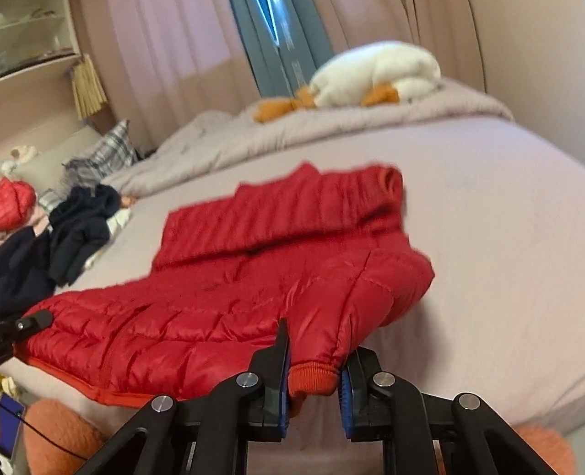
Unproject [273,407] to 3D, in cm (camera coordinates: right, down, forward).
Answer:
(-0.6, 4.6, 6.7)

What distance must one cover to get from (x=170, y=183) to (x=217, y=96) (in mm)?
776

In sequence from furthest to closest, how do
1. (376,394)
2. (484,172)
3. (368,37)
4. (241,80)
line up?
(241,80)
(368,37)
(484,172)
(376,394)

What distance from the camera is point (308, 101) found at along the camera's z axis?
93.4cm

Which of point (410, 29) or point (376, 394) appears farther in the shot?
point (410, 29)

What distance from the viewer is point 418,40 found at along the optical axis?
106.8cm

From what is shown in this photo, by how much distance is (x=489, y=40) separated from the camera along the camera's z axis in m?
0.87

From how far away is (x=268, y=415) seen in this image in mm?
64

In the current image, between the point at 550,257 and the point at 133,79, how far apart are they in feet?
6.64

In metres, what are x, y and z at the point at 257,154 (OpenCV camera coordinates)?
(-0.113, -0.264, 0.870)

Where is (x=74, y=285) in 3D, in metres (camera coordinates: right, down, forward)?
(-0.631, 0.124, 0.628)

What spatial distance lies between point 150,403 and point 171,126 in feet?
5.90

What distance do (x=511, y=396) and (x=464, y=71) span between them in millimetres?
1538

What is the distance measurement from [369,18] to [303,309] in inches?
60.35

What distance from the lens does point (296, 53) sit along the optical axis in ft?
4.14

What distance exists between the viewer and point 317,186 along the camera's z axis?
0.39m

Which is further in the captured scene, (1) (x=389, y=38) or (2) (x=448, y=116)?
(1) (x=389, y=38)

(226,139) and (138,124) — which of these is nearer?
(226,139)

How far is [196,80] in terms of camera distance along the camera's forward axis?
1398mm

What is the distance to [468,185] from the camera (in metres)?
0.38

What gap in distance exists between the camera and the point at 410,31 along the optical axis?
1.05 meters

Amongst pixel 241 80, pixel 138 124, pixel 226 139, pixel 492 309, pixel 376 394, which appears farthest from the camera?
pixel 138 124

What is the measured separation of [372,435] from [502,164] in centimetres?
52.7
